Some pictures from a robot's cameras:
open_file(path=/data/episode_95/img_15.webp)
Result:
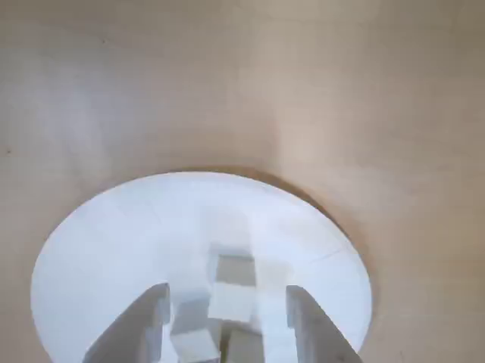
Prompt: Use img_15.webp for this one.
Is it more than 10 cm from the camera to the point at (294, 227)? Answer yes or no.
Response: Yes

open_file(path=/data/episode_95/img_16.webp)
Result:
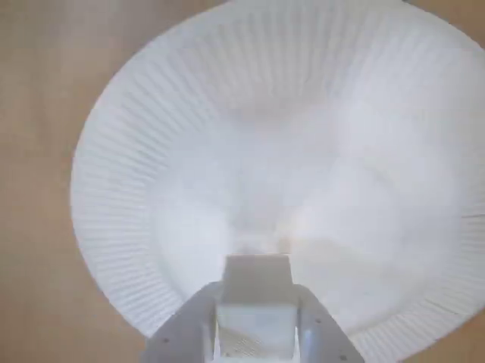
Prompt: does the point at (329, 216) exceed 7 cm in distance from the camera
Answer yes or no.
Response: Yes

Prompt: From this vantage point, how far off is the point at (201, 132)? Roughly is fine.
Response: 13 cm

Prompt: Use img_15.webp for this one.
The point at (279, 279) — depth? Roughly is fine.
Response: 18 cm

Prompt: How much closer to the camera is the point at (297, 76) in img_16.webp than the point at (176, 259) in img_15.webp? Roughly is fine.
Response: 4 cm

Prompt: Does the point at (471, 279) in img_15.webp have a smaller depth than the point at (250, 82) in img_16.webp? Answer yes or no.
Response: No

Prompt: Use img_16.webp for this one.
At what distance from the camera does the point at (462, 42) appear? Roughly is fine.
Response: 11 cm

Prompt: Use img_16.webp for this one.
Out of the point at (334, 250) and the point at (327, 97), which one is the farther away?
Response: The point at (334, 250)

